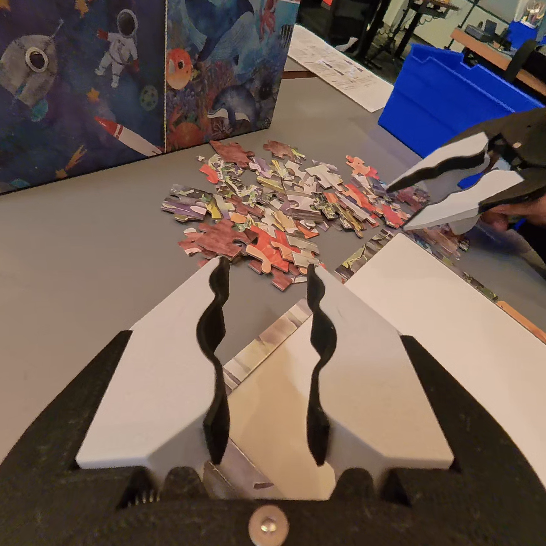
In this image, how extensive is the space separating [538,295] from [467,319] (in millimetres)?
143

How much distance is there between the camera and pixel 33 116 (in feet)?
0.654

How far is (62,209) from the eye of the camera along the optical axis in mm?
216

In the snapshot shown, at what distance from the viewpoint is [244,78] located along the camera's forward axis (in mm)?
322

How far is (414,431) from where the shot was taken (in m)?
0.066

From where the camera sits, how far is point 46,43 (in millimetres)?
188

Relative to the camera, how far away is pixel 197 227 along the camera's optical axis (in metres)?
0.248

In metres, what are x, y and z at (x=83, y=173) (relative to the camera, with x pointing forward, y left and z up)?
(0.243, 0.132, 0.067)

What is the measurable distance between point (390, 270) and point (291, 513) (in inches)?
10.63

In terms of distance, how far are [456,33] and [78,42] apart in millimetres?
1744

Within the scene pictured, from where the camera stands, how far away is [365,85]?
644mm

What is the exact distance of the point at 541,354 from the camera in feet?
0.956

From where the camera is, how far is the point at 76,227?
21.1 centimetres

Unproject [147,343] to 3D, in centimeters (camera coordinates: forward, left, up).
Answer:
(8.9, 3.4, -2.0)

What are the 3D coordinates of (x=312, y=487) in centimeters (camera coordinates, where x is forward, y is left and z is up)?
(15.5, -1.9, -10.6)

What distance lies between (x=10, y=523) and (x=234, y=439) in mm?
118

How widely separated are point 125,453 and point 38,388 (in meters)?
0.114
